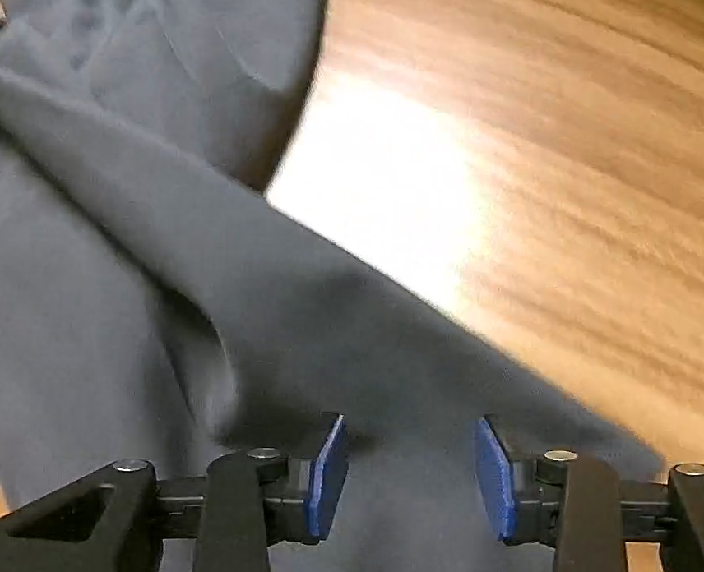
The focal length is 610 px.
The wooden desk @ [671, 70] closer than 50 cm to the lens? (yes/no) Yes.
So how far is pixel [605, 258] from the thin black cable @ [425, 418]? Not visible.
